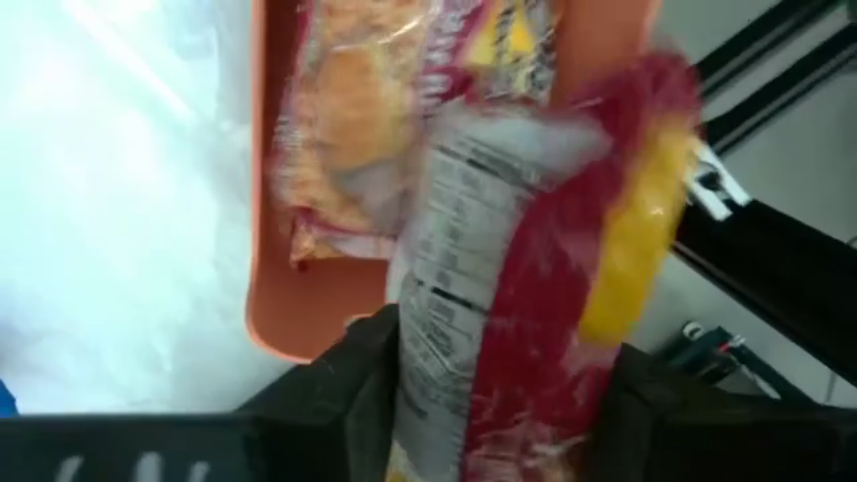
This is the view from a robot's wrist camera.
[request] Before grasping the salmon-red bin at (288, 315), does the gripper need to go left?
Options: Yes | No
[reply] Yes
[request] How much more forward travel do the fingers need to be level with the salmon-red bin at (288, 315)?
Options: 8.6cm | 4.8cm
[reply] 8.6cm
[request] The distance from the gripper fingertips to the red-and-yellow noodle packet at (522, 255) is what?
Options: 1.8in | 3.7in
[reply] 1.8in
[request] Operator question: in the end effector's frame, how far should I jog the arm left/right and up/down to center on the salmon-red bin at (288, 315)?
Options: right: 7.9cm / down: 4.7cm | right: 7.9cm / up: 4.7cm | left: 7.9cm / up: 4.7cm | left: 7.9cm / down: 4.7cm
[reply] left: 7.9cm / down: 4.7cm
